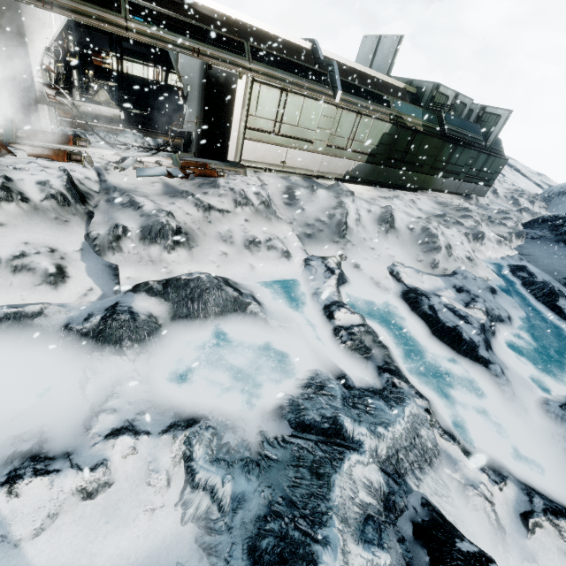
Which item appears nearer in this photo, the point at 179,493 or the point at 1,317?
the point at 179,493

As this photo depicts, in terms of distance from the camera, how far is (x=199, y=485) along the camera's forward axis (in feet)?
10.0

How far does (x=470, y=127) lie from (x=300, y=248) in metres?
13.7

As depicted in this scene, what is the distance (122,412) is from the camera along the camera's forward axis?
11.6ft

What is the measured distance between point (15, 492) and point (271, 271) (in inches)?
215

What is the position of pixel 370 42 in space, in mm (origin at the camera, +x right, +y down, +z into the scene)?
(5603, -15444, 18203)

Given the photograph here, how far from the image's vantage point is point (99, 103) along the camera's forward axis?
43.1 ft

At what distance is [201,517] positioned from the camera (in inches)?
114

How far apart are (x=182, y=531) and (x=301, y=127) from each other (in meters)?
11.8

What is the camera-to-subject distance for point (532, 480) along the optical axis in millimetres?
4340

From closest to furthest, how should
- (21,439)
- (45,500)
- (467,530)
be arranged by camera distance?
(45,500) < (21,439) < (467,530)

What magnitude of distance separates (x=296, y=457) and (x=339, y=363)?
85.8 inches

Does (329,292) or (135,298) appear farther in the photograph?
(329,292)

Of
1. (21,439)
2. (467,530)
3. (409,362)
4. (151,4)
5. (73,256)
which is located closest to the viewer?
(21,439)

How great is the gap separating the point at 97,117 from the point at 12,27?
7.10 meters

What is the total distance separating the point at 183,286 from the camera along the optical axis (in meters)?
5.21

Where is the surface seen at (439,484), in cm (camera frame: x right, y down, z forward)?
(212, 272, 383)

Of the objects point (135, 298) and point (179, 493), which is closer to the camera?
point (179, 493)

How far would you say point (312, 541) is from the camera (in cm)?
259

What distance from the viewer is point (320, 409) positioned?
395cm

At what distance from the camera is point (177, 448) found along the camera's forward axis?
10.7 ft

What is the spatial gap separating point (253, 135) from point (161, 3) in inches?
181

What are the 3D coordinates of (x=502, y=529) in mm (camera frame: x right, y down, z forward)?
(2774, 3109, 3572)
